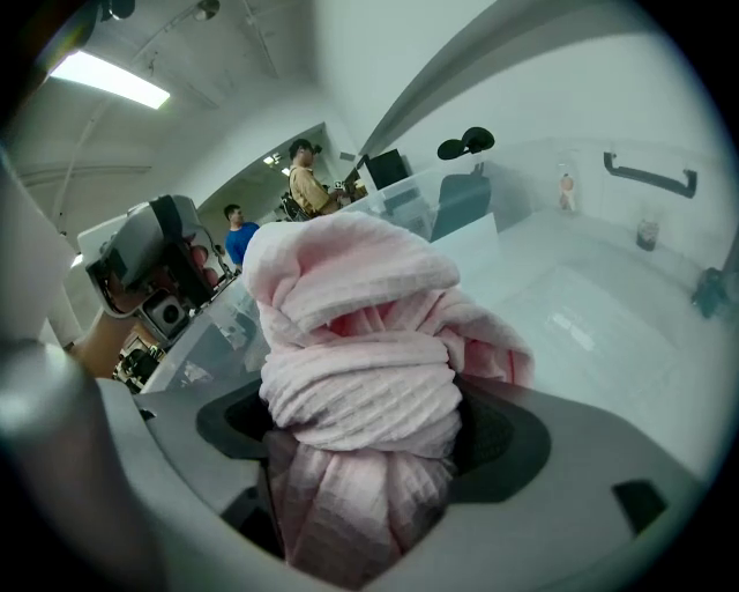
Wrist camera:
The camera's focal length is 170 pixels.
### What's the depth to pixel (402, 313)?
0.077 meters or so.

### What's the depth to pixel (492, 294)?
0.318 meters or so.

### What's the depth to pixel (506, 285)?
0.312 meters or so.

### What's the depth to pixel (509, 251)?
0.311 meters or so.

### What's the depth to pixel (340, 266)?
0.070 meters or so.

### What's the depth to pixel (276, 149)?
1.937 meters or so.

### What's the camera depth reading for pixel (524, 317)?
About 0.265 meters.

